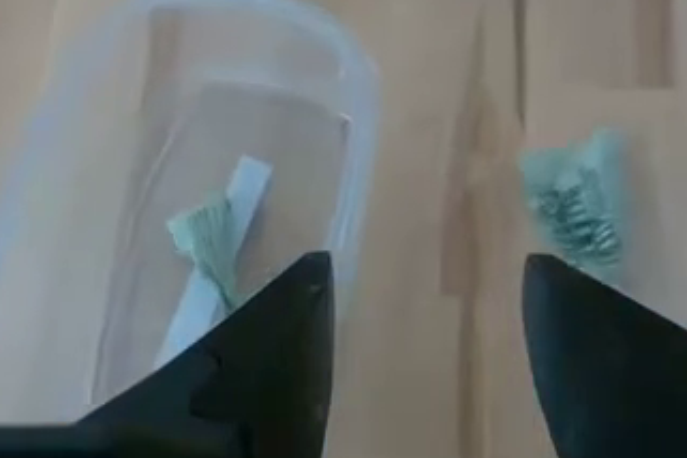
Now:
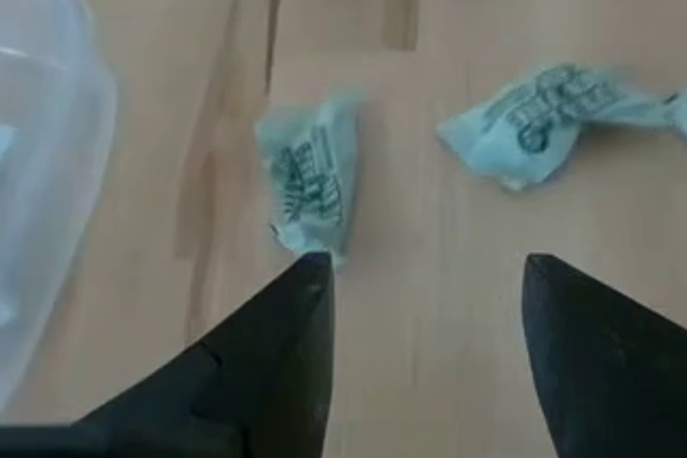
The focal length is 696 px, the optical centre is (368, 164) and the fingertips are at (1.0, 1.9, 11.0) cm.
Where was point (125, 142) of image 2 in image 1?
[382, 180]
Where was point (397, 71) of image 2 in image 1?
[657, 109]
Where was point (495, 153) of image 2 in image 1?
out of view
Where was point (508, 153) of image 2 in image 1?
out of view
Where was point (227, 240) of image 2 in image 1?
[493, 281]
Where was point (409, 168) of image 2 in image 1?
[677, 209]
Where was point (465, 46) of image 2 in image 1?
out of view
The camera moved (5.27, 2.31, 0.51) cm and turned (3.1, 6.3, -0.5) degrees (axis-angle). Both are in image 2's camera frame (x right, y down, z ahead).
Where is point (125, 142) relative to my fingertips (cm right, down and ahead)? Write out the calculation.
Match in image 1: (382, 180)
Lens distortion: small
Without the rotation = (382, 180) rotated by (-3.1, -6.3, 0.5) degrees = (305, 218)
Parallax in x = 305 - 125 = 180 px
Pixels from centre = 305 - 368 = -63 px
Depth = (focal length * move right - pixels from centre * move ahead) / parallax = (696 * 5.27 - (-63) * 0.51) / 180 = (3667.92 - (-32.13)) / 180 = 3700.05 / 180 = 20.6 cm
Right of the camera = (x - centre x) * depth / focal length = (125 - 368) * 20.6 / 696 = -7.2 cm
Down from the camera = (y - centre y) * depth / focal length = (142 - 164) * 20.6 / 696 = -0.7 cm
Offset = (right, down, depth) - fingertips = (-7.2, -0.7, 20.6) - (1.0, 1.9, 11.0) = (-8.2, -2.6, 9.6) cm
Between the fingers? no
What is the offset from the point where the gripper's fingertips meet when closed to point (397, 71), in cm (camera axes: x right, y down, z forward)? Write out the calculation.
Match in image 1: (657, 109)
Lens distortion: small
Without the rotation = (657, 109) rotated by (-3.1, -6.3, 0.5) degrees = (571, 150)
Parallax in x = 571 - 397 = 174 px
Pixels from centre = 571 - 368 = 203 px
Depth = (focal length * move right - pixels from centre * move ahead) / parallax = (696 * 5.27 - 203 * 0.51) / 174 = (3667.92 - 103.53) / 174 = 3564.39 / 174 = 20.5 cm
Right of the camera = (x - centre x) * depth / focal length = (397 - 368) * 20.5 / 696 = 0.9 cm
Down from the camera = (y - centre y) * depth / focal length = (71 - 164) * 20.5 / 696 = -2.7 cm
Offset = (right, down, depth) - fingertips = (0.9, -2.7, 20.5) - (1.0, 1.9, 11.0) = (-0.1, -4.6, 9.5) cm
Between the fingers? no
